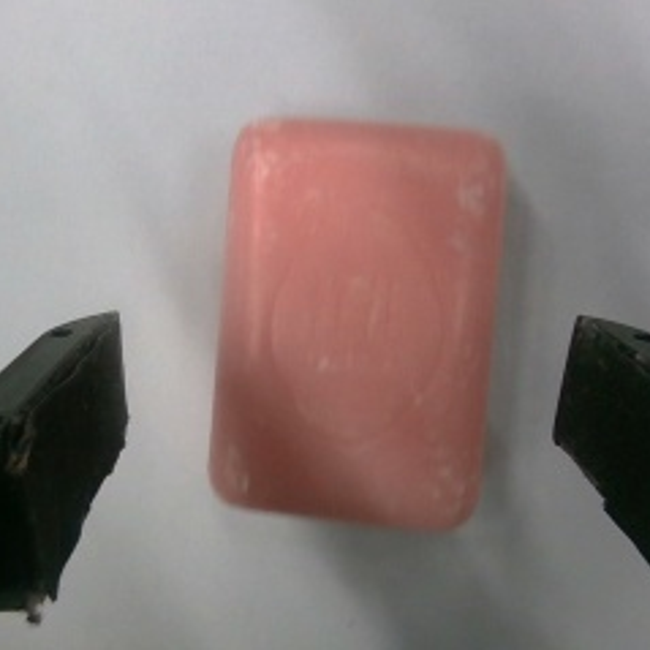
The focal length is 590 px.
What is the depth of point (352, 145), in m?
0.11
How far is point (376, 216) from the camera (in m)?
0.11
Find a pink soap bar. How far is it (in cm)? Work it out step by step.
Position in the image: (354, 322)
Edges: (338, 519), (374, 124)
Size in pixels = √((374 − 338)² + (519 − 124)²) = 397 px
True size ≈ 7.6 cm
Distance from the camera = focal length × true size / size in pixels = 590 × 7.6 / 397 = 11.3 cm
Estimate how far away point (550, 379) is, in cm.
14.0
